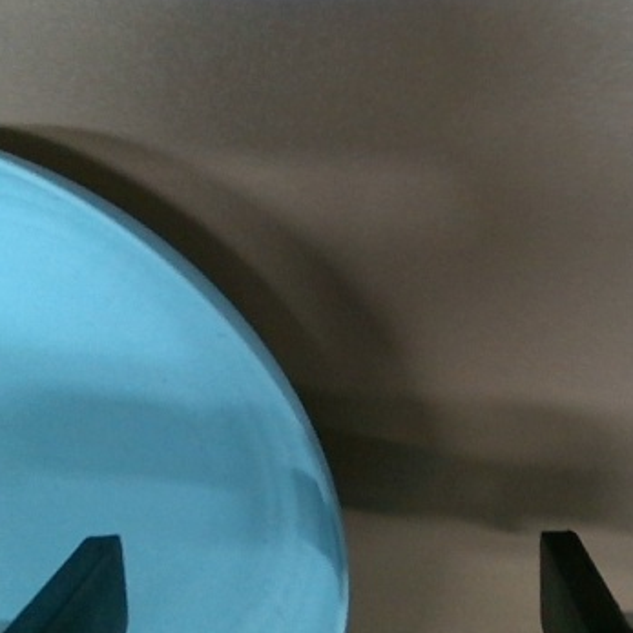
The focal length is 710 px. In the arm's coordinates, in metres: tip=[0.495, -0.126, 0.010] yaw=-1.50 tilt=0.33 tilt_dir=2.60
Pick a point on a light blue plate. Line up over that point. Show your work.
Light blue plate: at (22, 382)
Going straight down, the gripper lands at: (338, 533)
Error right in the image ≈ -0.083 m
Error up in the image ≈ 0.028 m
Image right, in the arm's axes = (cos(yaw), sin(yaw)) = (cos(-1.50), sin(-1.50)) = (0.071, -0.997)
Image up, in the arm's axes = (-sin(yaw), cos(yaw)) = (0.997, 0.071)
Move = error right × image right + error up × image up = -0.083 × (0.071, -0.997) + 0.028 × (0.997, 0.071) = (0.022, 0.085) m
Goal = tip + move = (0.495, -0.126) + (0.022, 0.085) = (0.517, -0.041) m
Length of the move = √(0.022² + 0.085²) = 0.088 m
Already lined up (within 0.02 m)? 0.088 ≥ 0.02, so no
